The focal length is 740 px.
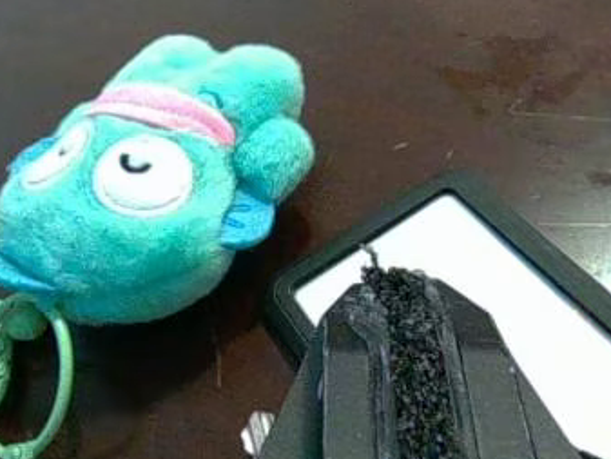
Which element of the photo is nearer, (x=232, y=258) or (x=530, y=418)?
(x=530, y=418)

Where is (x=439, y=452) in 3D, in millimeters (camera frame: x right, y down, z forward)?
(13, 22, 72)

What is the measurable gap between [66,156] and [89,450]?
2.86 inches

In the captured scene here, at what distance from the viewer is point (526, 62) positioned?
0.756ft

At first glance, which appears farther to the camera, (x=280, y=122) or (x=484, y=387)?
(x=280, y=122)

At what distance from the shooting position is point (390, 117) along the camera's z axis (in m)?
0.23

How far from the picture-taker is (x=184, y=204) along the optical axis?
17.5cm

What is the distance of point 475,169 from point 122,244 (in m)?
0.10

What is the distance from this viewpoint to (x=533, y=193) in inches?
7.71

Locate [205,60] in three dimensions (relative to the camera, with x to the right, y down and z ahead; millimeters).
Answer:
(-29, -49, 209)

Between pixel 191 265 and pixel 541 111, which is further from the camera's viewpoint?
pixel 541 111

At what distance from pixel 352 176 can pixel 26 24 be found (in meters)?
0.21

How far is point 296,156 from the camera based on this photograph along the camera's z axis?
0.19 metres

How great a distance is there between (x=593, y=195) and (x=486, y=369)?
123 millimetres

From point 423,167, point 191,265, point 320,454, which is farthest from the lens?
point 423,167

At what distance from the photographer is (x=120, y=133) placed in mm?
182

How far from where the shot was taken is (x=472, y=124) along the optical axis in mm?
219

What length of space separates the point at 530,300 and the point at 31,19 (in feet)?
0.91

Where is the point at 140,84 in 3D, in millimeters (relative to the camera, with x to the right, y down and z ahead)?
(-45, -39, 194)

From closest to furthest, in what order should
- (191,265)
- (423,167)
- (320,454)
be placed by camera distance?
(320,454)
(191,265)
(423,167)

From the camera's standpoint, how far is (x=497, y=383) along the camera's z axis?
81 millimetres

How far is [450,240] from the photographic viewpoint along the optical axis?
187 millimetres

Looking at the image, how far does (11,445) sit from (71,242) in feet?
0.17
